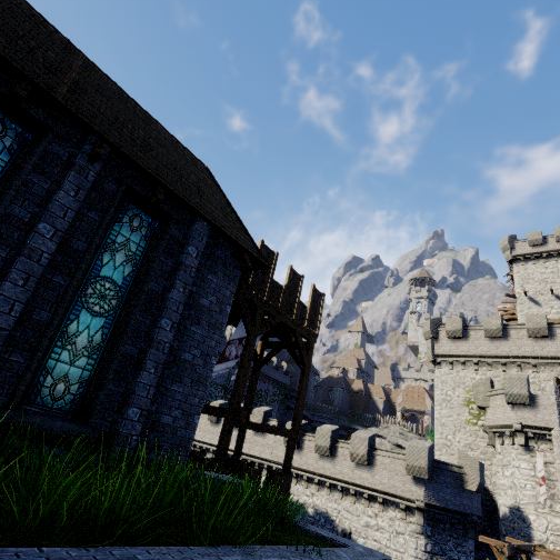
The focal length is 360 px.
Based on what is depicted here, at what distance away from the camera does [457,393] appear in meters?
31.8

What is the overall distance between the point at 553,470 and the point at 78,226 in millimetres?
29856

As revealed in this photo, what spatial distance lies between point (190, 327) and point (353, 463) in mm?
22326

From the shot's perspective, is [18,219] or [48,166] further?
[48,166]

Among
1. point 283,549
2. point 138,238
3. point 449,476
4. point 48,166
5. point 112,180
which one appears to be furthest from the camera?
point 449,476

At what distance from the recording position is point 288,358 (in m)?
70.9

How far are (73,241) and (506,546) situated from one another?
61.8ft

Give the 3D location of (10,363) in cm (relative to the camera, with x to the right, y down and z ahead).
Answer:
(-453, 141, 568)

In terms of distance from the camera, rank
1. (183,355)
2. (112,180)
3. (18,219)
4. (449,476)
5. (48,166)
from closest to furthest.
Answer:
(18,219)
(48,166)
(112,180)
(183,355)
(449,476)

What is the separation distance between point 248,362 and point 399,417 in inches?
2642

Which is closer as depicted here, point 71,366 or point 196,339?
point 71,366

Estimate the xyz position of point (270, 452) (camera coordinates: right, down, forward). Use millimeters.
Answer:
(-938, 14728, 30458)

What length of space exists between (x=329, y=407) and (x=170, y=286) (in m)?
67.9

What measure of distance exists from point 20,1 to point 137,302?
299 inches

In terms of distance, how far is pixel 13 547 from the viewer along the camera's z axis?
2.61m

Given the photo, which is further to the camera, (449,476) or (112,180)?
(449,476)

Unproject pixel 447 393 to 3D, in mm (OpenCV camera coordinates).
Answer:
(14447, 9948, 32208)

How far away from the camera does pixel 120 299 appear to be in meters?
7.57

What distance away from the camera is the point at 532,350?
29.8 metres

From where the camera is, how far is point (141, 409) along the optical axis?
7.18 metres

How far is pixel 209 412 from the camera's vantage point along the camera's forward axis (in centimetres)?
1298

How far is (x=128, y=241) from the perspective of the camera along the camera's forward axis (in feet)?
25.8

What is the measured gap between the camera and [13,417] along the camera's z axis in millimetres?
5525
